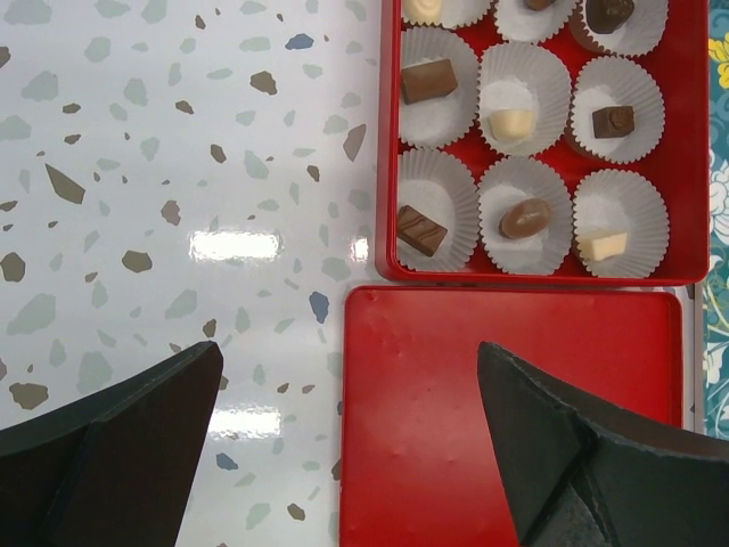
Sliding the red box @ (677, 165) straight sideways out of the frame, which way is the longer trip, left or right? Left
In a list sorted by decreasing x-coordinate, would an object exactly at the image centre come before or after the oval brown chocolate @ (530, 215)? After
